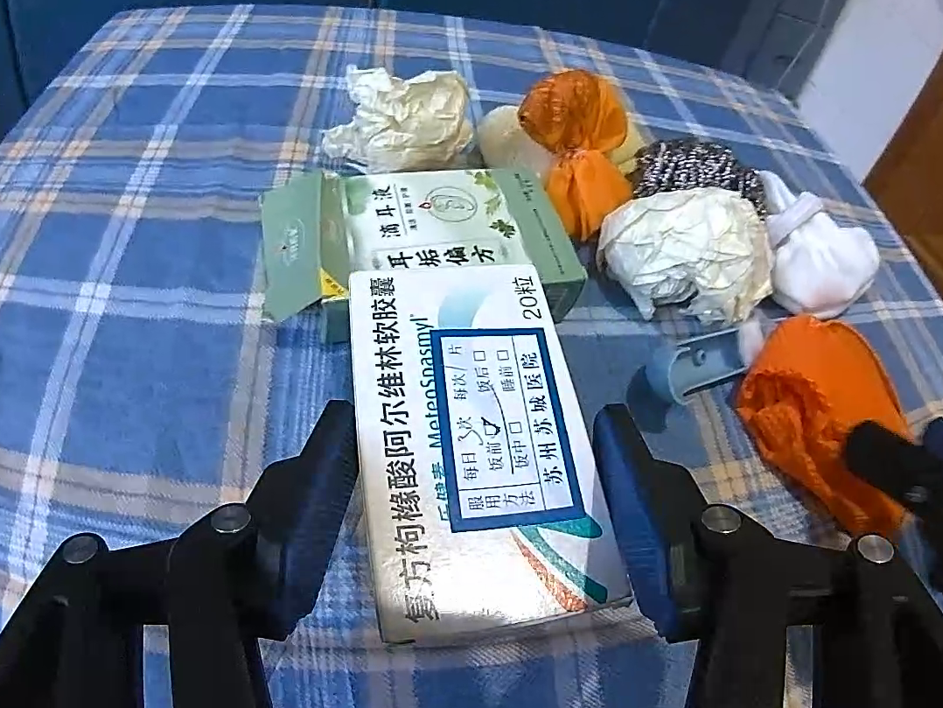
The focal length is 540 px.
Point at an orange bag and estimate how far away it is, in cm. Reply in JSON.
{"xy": [817, 380], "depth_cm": 15.8}
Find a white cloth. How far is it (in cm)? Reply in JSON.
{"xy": [695, 246], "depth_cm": 17.8}
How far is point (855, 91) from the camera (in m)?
1.124
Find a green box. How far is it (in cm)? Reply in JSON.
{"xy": [326, 226], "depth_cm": 16.5}
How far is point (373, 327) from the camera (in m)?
0.123
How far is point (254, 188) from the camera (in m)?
0.206
